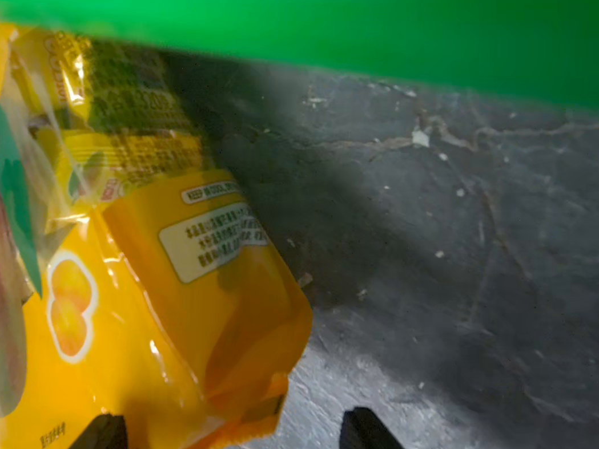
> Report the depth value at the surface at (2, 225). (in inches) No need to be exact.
4 inches
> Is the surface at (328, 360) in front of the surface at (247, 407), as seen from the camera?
No
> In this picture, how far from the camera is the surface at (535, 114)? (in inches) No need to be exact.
4 inches
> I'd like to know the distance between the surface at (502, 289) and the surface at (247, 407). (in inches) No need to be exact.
3 inches
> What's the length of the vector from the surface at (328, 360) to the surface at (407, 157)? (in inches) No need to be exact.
3 inches
